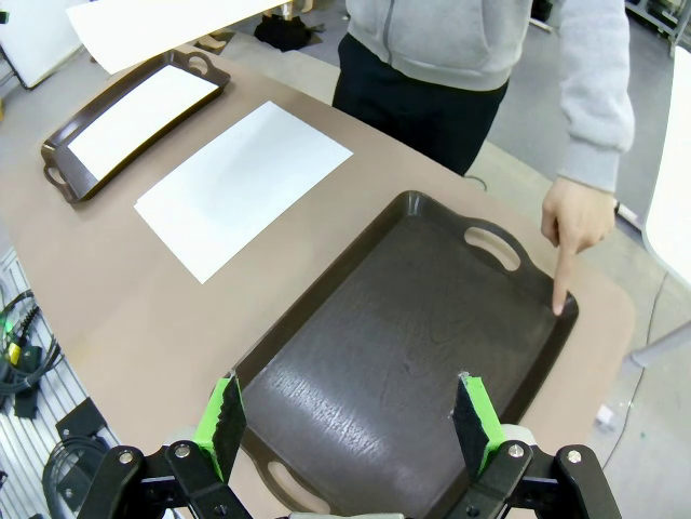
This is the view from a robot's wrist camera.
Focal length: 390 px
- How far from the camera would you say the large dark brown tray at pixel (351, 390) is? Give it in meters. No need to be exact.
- ~0.43 meters.
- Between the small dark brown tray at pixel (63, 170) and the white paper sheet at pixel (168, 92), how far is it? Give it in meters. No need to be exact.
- ~0.27 meters.
